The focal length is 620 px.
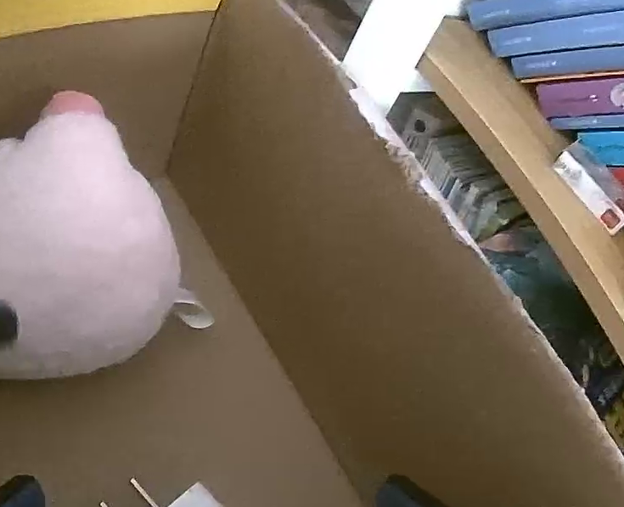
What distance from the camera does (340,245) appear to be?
0.650 ft

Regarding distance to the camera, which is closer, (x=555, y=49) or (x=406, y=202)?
(x=406, y=202)

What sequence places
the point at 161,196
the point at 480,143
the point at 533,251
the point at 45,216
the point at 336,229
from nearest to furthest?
1. the point at 45,216
2. the point at 336,229
3. the point at 161,196
4. the point at 480,143
5. the point at 533,251

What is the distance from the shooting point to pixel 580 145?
35.4 cm

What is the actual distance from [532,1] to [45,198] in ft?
1.093

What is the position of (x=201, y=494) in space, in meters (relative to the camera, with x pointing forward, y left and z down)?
(0.179, 0.032, 0.072)

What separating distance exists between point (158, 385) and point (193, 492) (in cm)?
5.7

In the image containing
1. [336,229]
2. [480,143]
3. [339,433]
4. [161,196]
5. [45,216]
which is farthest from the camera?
[480,143]

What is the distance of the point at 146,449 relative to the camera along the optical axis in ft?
0.688

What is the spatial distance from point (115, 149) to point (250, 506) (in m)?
0.130

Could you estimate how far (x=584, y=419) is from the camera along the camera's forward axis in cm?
14.1

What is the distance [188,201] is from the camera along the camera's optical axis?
0.896ft

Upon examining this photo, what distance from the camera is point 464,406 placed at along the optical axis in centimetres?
17.0

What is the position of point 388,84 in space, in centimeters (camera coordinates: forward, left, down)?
(38.7, -5.0, -10.6)

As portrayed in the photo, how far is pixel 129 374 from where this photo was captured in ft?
0.735

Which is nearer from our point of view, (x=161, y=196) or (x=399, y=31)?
(x=161, y=196)

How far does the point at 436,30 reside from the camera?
39.7cm

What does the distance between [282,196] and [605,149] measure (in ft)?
0.785

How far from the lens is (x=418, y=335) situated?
0.180 meters

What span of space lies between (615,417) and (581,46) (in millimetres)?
242

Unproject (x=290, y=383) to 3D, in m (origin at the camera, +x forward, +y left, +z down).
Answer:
(0.246, 0.008, 0.051)

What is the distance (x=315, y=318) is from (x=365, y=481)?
0.063 m

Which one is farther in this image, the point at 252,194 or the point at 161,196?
the point at 161,196
